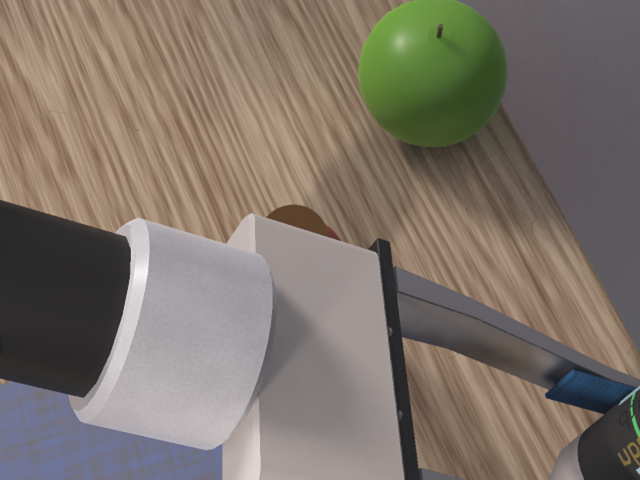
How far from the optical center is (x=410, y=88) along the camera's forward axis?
1.924 ft

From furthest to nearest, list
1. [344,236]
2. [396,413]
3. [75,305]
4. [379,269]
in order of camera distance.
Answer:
1. [344,236]
2. [379,269]
3. [396,413]
4. [75,305]

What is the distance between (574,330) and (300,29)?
0.23 meters

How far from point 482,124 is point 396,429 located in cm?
27.7

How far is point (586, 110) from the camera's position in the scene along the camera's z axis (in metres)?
1.40

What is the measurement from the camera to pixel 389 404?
374 mm

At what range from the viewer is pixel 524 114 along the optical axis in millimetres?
1401

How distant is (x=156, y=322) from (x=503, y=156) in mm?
354

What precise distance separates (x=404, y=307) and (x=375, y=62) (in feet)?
0.70

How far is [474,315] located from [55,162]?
0.31 meters

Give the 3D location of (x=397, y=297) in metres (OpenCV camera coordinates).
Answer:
(0.028, 0.021, 0.414)

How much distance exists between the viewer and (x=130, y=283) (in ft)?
1.10

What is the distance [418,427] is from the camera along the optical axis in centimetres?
58.7

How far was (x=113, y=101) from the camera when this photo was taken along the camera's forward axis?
657mm

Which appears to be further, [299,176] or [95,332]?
[299,176]

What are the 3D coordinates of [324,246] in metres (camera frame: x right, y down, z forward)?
(0.002, 0.002, 0.407)

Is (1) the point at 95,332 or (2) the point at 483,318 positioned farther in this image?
(2) the point at 483,318

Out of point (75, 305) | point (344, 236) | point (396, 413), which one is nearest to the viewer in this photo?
point (75, 305)

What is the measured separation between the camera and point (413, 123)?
23.50 inches

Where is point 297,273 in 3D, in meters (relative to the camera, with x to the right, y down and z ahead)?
(-0.008, 0.011, 0.392)

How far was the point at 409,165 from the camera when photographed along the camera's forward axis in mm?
641

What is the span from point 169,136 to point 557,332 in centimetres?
23.9
